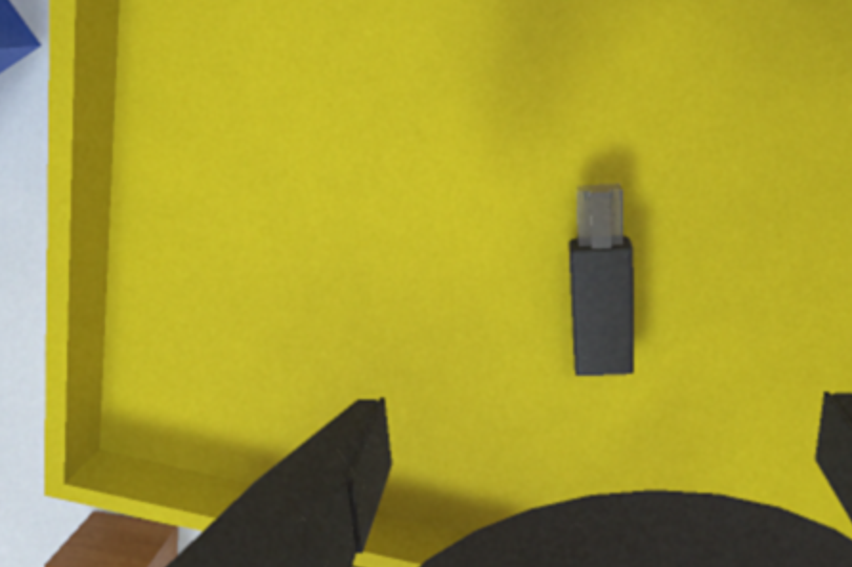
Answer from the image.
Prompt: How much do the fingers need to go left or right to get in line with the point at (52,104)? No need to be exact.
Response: 13 cm left

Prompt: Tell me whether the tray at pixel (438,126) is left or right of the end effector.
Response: Left

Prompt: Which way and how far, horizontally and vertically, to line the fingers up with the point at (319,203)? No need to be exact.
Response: 7 cm left, 3 cm up

